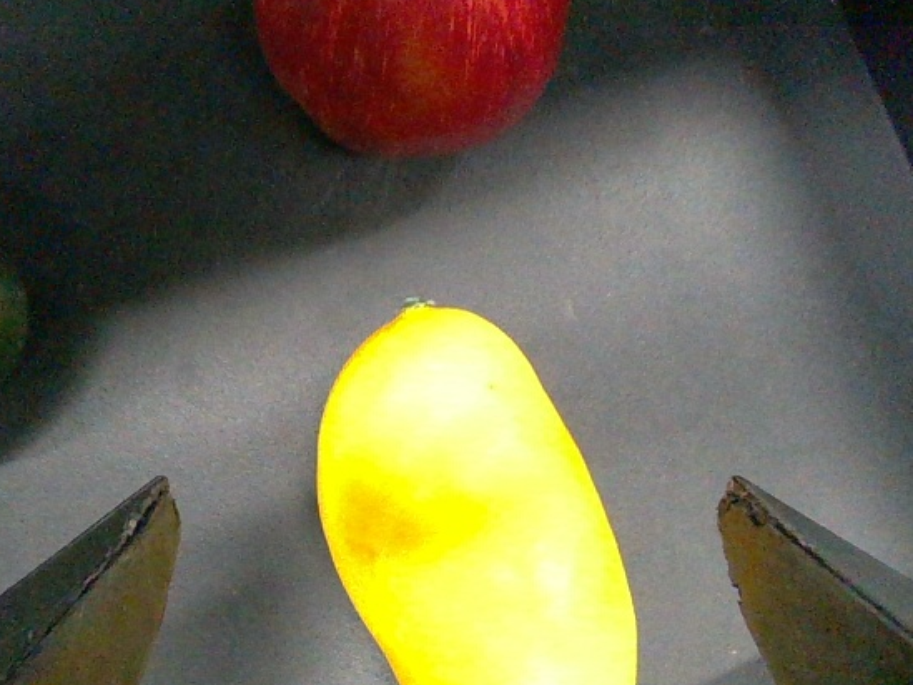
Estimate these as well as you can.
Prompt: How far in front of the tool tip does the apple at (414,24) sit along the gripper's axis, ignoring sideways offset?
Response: 6.1 centimeters

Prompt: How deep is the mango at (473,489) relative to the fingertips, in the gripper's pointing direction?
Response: 1.9 centimeters

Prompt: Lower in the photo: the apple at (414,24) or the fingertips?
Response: the fingertips

